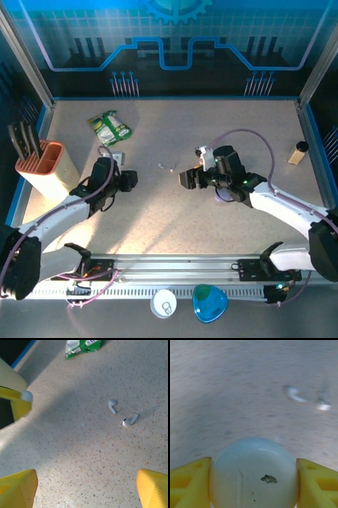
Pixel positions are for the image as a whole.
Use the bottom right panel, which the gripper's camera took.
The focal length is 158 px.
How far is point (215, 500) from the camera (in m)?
0.076
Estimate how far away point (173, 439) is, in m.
0.169
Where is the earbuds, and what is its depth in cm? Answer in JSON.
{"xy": [293, 393], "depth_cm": 23.2}
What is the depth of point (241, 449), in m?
0.078
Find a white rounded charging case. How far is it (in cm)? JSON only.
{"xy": [254, 473], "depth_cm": 7.5}
